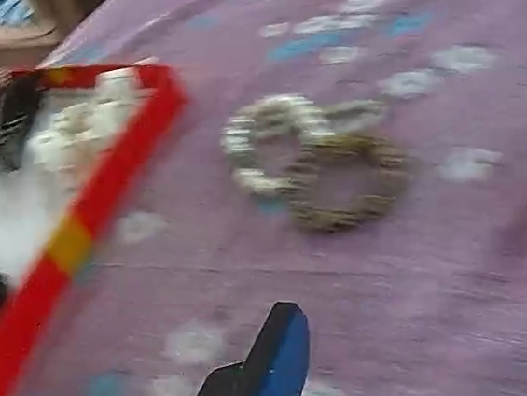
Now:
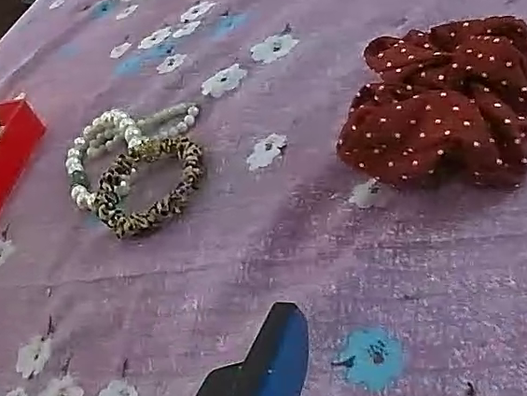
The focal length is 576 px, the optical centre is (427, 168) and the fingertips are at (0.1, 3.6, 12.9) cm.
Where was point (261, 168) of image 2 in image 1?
[470, 181]
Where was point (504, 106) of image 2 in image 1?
out of view
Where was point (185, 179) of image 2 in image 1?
[382, 180]
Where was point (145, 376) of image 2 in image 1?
[349, 380]
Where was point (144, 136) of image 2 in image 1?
[330, 128]
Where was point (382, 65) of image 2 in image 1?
out of view
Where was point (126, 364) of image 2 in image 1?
[324, 365]
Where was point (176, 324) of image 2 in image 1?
[385, 329]
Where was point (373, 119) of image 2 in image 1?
out of view
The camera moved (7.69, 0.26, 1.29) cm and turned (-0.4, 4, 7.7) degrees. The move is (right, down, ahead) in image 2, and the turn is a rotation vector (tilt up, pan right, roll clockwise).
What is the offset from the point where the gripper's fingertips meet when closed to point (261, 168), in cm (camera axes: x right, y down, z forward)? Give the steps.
Match in image 1: (470, 181)
Lens distortion: small
With the camera's turn undone = (470, 181) rotated by (0.4, -4, -7.7) degrees = (431, 174)
Parallax in x = 431 - 261 = 170 px
Pixels from centre = 431 - 427 = 4 px
Depth = (focal length × move right - pixels from centre × move ahead) / parallax = (576 × 7.69 - 4 × 1.29) / 170 = (4429.44 - 5.16) / 170 = 4424.28 / 170 = 26.0 cm
Right of the camera ≈ -7.7 cm
Down from the camera ≈ 0.0 cm
Offset = (right, down, depth) - fingertips = (-7.7, 0.0, 26.0) - (0.1, 3.6, 12.9) = (-7.8, -3.6, 13.1) cm
Would the fingertips close on that exact spot? no
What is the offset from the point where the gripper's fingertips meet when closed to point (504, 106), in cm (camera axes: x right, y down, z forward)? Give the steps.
Match in image 1: out of view, so can't triangulate
Depth by eye ≈ 21.5 cm
Right of the camera = (x - centre x) × depth / focal length = (504 - 427) × 21.5 / 576 = 2.9 cm
Down from the camera = (y - centre y) × depth / focal length = (106 - 168) × 21.5 / 576 = -2.3 cm
Offset = (right, down, depth) - fingertips = (2.9, -2.3, 21.5) - (0.1, 3.6, 12.9) = (2.8, -5.9, 8.6) cm
Would the fingertips close on that exact spot? no
